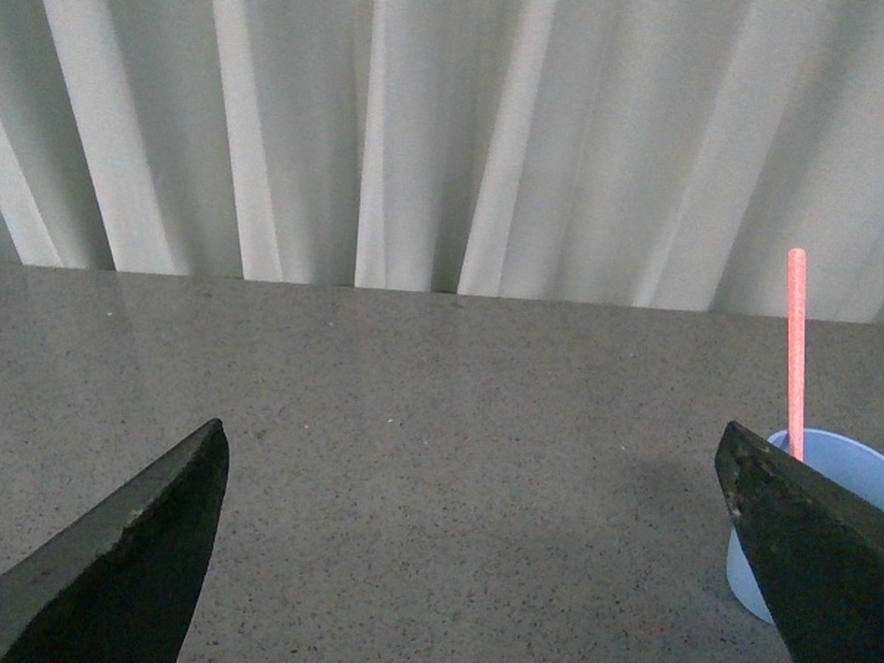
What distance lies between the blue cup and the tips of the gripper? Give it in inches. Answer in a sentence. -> Measured from the fingertips, the blue cup is 13.6 in away.
